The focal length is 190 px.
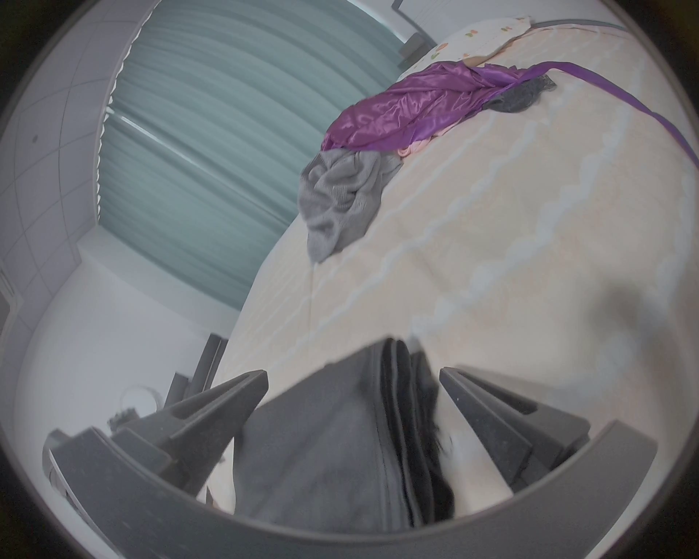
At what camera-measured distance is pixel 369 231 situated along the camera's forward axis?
0.25 meters

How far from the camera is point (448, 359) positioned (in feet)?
0.31

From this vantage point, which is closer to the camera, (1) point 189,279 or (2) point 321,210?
(2) point 321,210

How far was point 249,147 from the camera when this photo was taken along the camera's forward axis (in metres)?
1.14

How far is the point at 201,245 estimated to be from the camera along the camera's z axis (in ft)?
5.49

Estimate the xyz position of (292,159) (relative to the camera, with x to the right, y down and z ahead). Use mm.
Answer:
(-428, -904, 1241)

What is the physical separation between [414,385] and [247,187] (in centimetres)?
174.4

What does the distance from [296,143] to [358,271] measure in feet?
4.66

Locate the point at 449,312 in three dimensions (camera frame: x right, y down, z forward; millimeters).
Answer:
(63, 20, 108)

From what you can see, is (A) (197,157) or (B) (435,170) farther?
(A) (197,157)

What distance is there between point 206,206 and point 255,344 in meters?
1.68

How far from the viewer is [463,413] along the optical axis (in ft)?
0.21

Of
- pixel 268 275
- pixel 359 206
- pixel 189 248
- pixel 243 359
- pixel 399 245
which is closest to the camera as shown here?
pixel 399 245

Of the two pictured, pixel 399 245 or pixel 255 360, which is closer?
pixel 399 245

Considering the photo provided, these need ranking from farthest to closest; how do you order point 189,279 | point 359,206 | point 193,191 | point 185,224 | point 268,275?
point 189,279
point 185,224
point 193,191
point 268,275
point 359,206

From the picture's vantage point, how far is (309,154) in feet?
4.02

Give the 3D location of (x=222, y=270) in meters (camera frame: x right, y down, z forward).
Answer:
(-1.456, -0.105, 1.917)

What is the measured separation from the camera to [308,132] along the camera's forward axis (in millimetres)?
1119

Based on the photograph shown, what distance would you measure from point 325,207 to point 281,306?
0.23 m

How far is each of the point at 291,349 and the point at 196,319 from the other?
2.53 meters

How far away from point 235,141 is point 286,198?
61.9 centimetres

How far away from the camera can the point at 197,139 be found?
1.01m

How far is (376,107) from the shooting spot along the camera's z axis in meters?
0.26
